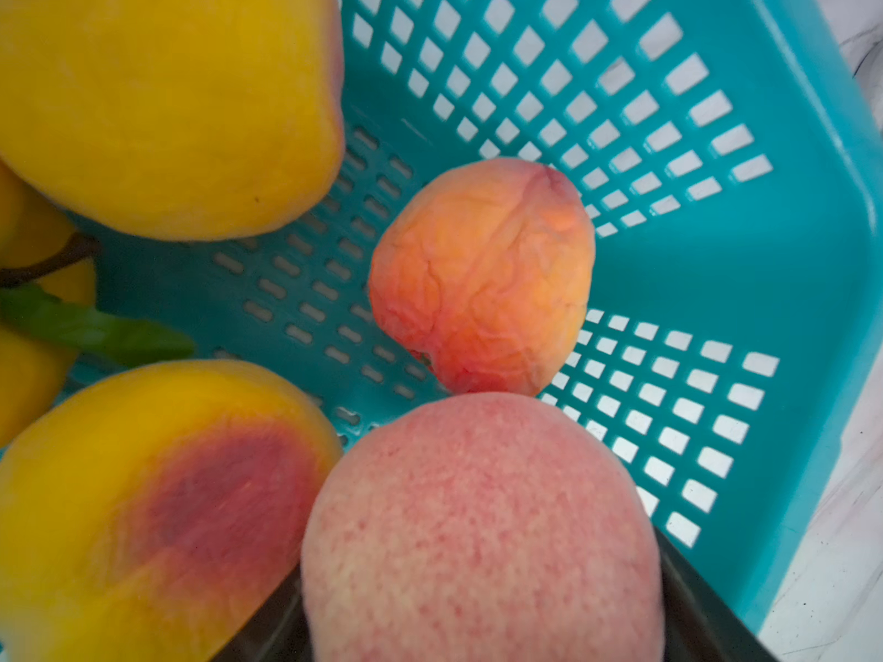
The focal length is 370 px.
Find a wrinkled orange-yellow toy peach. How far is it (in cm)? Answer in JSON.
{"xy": [485, 251], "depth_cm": 9.0}
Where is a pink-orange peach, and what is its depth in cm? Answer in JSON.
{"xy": [419, 539], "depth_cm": 6.1}
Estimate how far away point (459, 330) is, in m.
0.098
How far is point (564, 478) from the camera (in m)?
0.068
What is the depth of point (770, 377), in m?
0.111
